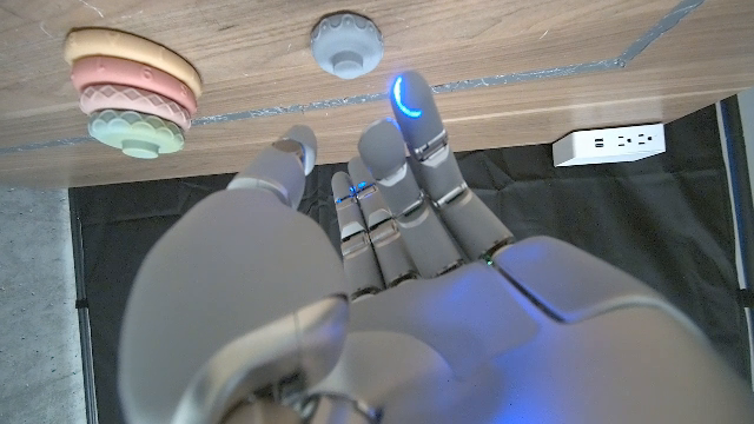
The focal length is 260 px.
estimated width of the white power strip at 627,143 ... 2.2 inches
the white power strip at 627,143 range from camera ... 17.1 inches
